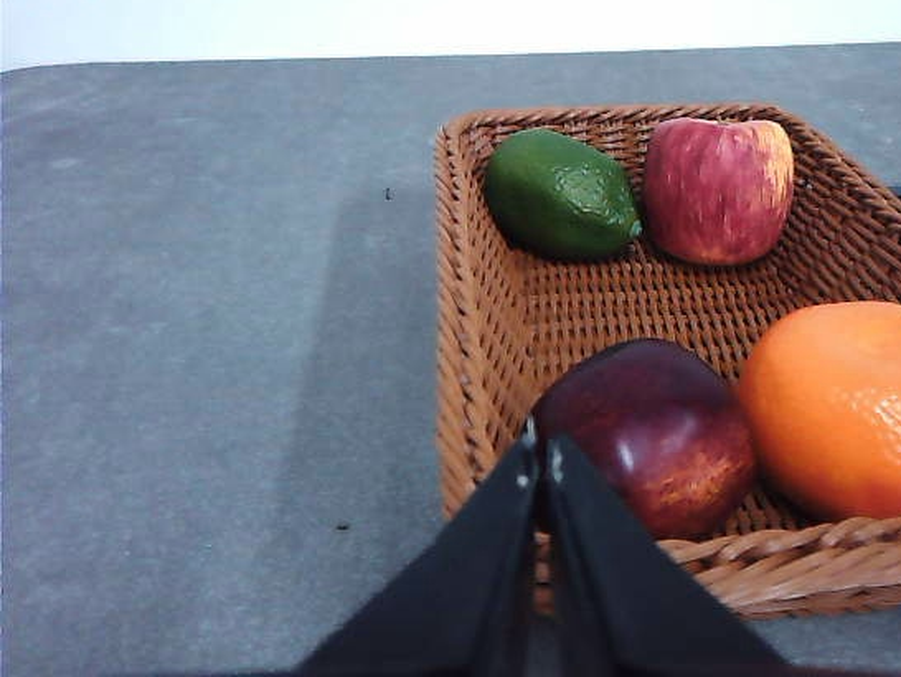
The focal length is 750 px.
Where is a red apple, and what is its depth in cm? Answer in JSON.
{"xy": [718, 190], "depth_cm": 33.0}
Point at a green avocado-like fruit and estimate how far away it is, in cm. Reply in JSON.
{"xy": [561, 194], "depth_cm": 34.4}
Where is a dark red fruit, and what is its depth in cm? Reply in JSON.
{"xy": [649, 436], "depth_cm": 19.6}
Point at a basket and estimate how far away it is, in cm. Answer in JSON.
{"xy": [479, 378], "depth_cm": 21.7}
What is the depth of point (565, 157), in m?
0.352
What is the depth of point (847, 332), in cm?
22.9
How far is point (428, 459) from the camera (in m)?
0.277
